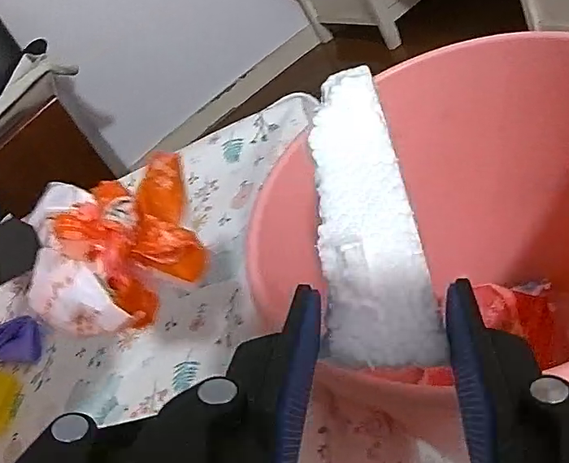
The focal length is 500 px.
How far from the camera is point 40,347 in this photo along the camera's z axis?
35.5cm

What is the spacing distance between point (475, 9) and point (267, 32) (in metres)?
0.710

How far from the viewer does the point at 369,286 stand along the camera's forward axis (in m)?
0.123

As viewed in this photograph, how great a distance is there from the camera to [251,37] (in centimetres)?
162.7

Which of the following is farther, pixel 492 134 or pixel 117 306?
pixel 492 134

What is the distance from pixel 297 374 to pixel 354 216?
0.054 metres

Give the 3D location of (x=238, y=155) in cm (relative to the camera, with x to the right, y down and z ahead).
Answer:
(-3.6, -5.7, 38.1)

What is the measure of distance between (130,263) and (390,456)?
195mm

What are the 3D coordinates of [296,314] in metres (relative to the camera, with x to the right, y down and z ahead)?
(0.002, 0.018, 0.110)

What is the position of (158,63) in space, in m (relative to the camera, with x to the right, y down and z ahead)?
(-0.415, -0.515, 1.505)

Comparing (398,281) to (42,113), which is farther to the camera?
(42,113)

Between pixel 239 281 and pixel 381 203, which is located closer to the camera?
pixel 381 203

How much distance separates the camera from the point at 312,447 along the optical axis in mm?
205

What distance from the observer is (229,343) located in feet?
0.843

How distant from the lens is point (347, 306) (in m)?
0.124

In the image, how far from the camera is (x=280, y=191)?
263 mm

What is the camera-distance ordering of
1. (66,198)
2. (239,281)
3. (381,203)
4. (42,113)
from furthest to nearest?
(42,113), (239,281), (66,198), (381,203)

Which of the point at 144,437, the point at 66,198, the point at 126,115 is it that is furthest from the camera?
the point at 126,115

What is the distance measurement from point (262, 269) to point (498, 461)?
163 mm

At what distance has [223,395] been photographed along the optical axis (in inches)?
3.33

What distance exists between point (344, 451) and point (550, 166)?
0.220 metres

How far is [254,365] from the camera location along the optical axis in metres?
0.096

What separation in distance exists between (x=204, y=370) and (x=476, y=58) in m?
0.234
